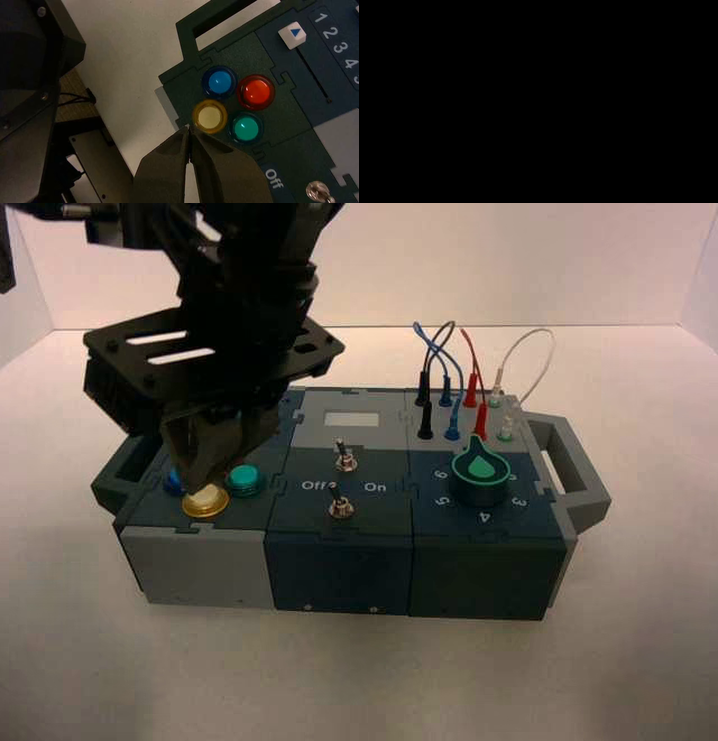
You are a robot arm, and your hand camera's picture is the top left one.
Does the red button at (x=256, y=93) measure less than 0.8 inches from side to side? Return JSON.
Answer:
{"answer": false}
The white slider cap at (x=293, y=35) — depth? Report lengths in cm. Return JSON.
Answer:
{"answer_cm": 14.3}
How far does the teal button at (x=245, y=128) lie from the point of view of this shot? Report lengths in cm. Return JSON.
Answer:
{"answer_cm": 15.7}
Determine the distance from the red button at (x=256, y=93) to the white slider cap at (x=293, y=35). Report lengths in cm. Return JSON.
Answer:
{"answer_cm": 5.3}
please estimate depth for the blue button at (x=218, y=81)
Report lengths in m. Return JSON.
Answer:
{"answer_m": 0.161}
